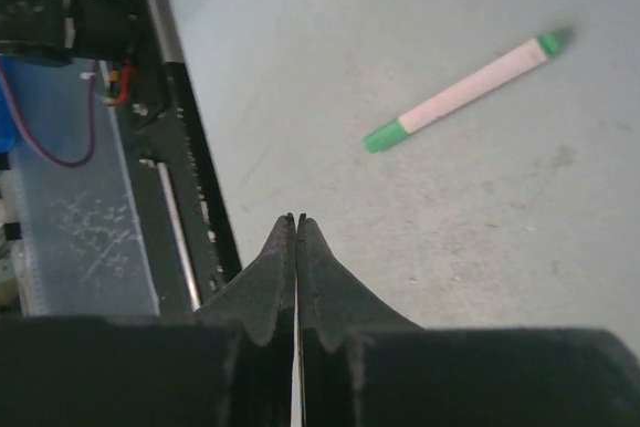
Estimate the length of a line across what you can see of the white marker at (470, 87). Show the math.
Actual size ≈ 12.3 cm
Opposite edges: (365, 146), (559, 38)
Apparent size = √((559 - 365)² + (146 - 38)²) = 222 px
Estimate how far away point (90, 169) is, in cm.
59.7
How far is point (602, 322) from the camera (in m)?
0.230
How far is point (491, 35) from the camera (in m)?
0.258
